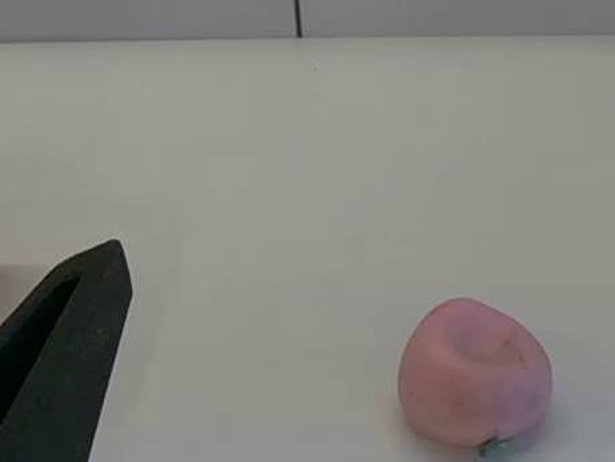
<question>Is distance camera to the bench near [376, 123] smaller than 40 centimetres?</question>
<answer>No</answer>
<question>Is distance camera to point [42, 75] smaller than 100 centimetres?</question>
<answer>Yes</answer>
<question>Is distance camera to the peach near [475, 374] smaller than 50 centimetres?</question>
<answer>Yes</answer>
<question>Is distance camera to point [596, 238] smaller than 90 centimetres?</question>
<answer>Yes</answer>
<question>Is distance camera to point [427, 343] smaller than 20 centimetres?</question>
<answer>No</answer>
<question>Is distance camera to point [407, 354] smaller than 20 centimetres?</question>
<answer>No</answer>
